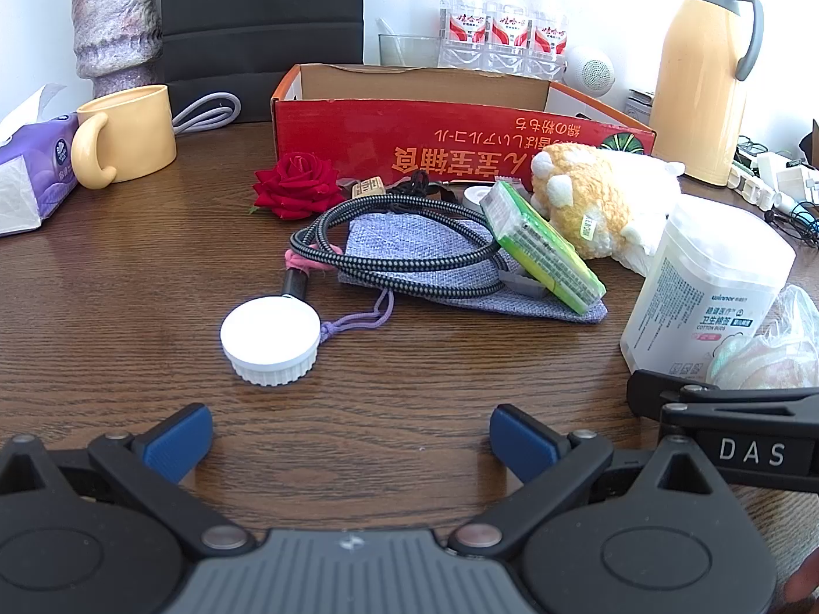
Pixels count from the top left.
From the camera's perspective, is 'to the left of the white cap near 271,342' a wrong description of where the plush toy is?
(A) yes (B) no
(A)
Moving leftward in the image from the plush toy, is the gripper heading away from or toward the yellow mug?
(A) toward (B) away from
(A)
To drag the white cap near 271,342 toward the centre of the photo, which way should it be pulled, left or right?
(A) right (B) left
(A)
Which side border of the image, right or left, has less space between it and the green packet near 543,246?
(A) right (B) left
(A)
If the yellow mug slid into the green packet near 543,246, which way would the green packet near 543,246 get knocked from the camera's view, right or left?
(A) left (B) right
(B)
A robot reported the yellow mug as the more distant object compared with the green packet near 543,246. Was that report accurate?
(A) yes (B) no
(A)
